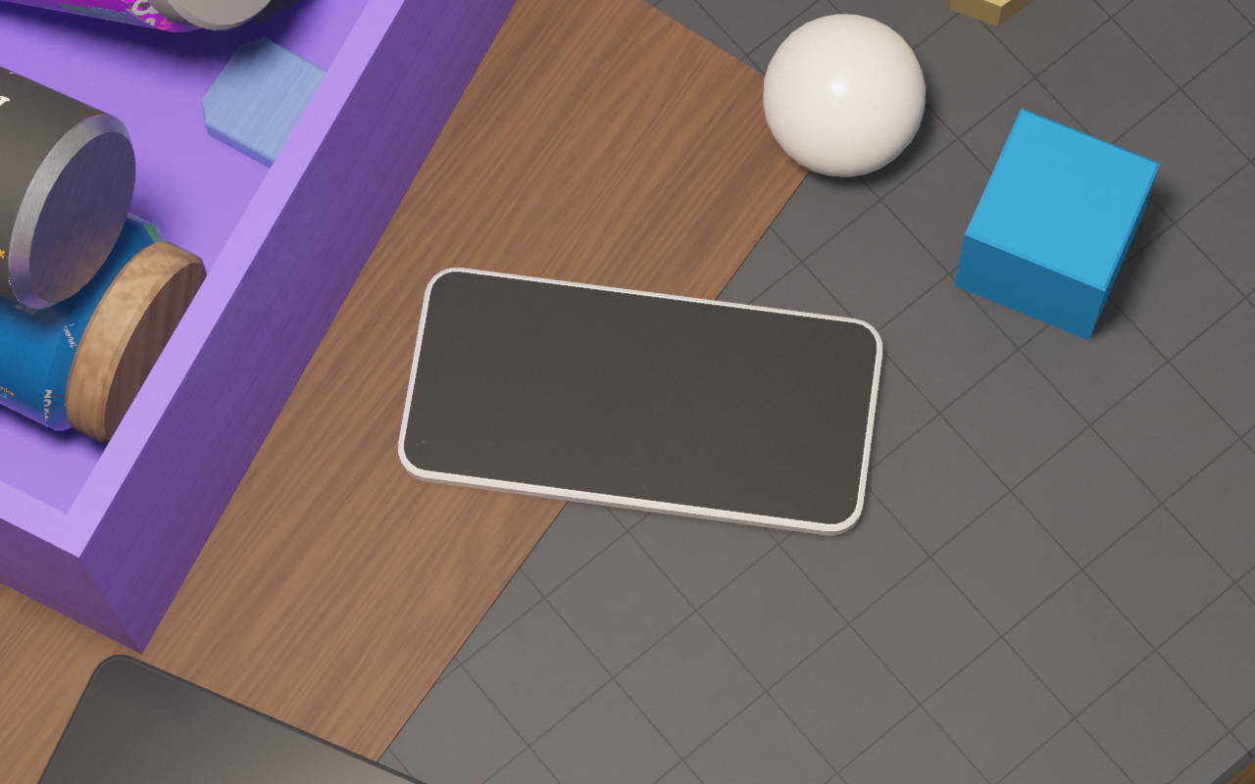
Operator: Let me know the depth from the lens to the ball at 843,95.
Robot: roughly 112.5 centimetres
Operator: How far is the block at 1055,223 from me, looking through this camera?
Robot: roughly 111.4 centimetres
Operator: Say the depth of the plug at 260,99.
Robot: roughly 117.0 centimetres
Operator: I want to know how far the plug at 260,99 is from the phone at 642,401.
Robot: roughly 17.5 centimetres
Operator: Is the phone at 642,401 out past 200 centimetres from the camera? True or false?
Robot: false
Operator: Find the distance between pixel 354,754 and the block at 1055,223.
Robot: roughly 29.5 centimetres
